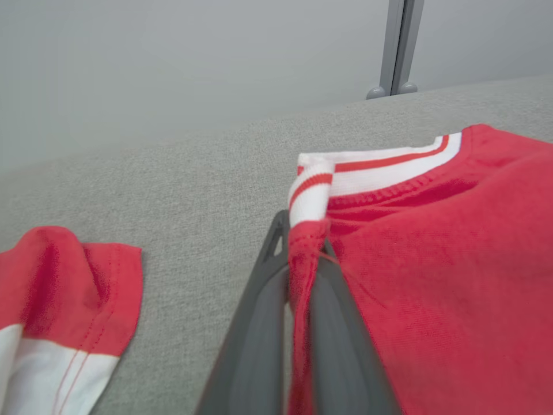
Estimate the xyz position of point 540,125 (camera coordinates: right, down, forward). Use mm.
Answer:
(217, -67, 205)

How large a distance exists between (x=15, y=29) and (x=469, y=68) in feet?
2.665

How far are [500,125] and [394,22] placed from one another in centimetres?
37.7

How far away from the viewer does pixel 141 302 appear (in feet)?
0.493

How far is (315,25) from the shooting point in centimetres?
46.9

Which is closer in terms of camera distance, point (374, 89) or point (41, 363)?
point (41, 363)

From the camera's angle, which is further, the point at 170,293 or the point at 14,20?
the point at 14,20

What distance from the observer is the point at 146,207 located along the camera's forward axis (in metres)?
0.205

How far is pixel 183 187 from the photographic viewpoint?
216 mm

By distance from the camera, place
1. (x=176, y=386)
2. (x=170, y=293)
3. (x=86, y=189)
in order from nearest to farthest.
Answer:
(x=176, y=386) → (x=170, y=293) → (x=86, y=189)

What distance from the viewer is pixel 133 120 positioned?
55.9 cm

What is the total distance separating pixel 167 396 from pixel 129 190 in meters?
0.156

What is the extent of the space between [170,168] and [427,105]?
0.247 metres

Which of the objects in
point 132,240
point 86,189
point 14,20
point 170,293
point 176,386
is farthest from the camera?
point 14,20

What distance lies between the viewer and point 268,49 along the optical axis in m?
0.491

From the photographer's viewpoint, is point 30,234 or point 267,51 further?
point 267,51

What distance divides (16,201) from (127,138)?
1.192 feet

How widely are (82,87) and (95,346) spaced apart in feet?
1.741

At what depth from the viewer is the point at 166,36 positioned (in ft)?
1.520

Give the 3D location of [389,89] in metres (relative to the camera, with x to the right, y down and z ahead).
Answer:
(0.238, -0.249, 0.569)

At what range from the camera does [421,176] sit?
0.168 m

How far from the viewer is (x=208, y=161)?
0.795 ft

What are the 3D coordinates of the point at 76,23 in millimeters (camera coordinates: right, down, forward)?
(-306, -282, 440)
